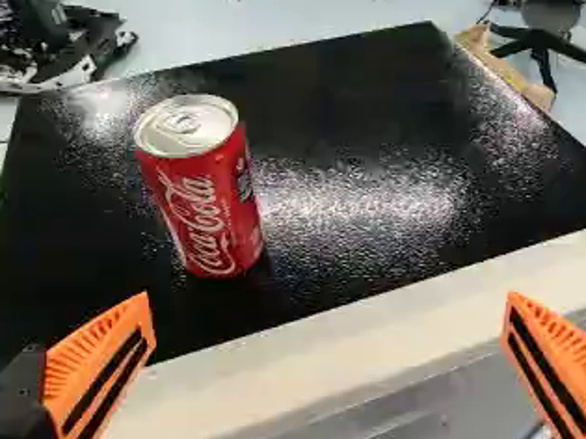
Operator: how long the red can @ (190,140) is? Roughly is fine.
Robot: About 11cm
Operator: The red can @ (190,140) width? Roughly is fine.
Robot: About 5cm
